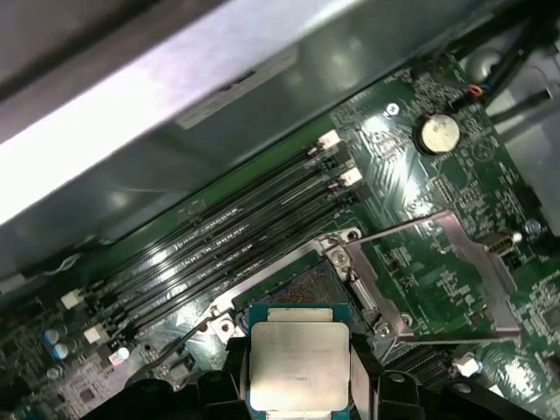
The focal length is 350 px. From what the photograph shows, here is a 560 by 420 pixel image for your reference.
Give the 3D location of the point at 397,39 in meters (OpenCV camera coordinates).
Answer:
(0.045, -0.065, 0.129)

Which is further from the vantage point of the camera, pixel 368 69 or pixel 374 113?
pixel 374 113

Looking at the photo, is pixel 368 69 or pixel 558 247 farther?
pixel 558 247

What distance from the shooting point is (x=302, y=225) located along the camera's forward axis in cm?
18.3

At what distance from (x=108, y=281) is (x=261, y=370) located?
9.4 centimetres

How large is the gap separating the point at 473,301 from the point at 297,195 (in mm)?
115

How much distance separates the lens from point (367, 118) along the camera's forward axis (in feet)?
0.60

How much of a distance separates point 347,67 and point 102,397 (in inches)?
8.10

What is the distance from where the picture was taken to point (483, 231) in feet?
0.62

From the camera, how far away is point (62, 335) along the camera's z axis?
18.2cm

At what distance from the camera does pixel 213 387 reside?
0.10 m

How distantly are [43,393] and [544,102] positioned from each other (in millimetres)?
326

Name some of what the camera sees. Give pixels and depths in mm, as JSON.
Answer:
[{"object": "open socket", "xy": [302, 284], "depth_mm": 184}]

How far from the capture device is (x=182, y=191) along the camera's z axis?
0.17 metres

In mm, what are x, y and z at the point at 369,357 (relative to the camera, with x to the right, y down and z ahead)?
(34, 54, 130)

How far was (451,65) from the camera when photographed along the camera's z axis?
0.18 m

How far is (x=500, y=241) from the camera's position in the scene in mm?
175

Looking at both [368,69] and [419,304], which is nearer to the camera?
[368,69]
